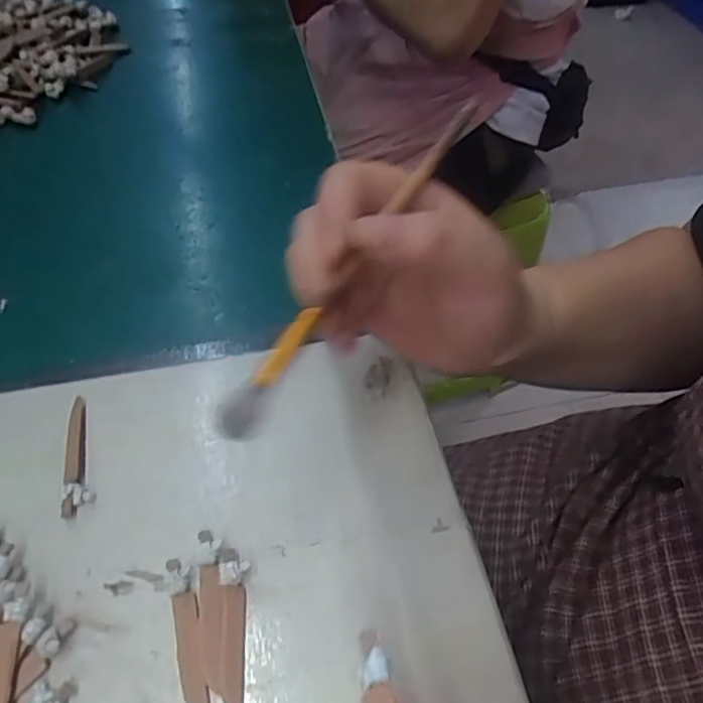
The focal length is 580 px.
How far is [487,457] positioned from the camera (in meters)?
0.45

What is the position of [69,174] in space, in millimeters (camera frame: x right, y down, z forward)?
(-222, -139, 454)

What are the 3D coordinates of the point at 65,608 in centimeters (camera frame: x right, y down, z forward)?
(-11.3, 10.2, 22.8)

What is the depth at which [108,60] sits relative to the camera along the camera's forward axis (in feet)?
1.53

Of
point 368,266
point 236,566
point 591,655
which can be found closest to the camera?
point 368,266

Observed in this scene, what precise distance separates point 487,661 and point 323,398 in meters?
0.13

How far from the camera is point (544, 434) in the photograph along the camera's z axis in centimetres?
44.7

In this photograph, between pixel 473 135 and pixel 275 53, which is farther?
pixel 473 135

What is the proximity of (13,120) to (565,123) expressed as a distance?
25.81 inches

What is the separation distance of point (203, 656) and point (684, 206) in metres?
1.68

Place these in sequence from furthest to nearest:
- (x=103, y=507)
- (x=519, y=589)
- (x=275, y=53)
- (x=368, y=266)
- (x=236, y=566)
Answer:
1. (x=275, y=53)
2. (x=519, y=589)
3. (x=103, y=507)
4. (x=236, y=566)
5. (x=368, y=266)

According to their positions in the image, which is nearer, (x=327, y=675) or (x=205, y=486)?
(x=327, y=675)

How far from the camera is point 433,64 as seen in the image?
0.64 m

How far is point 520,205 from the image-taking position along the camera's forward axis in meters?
0.83

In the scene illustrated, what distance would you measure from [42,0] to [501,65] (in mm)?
455

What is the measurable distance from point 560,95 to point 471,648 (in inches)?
27.80

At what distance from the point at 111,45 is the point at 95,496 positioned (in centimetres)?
40.2

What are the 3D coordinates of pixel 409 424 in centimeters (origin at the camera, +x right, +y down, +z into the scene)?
(2.8, 3.5, 27.7)

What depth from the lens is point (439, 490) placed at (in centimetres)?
25.7

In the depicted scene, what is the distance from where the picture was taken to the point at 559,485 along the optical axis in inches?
14.98

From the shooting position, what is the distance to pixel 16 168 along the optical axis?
1.358ft

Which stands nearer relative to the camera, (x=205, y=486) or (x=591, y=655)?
(x=205, y=486)

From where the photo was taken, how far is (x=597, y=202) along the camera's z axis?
4.934 ft
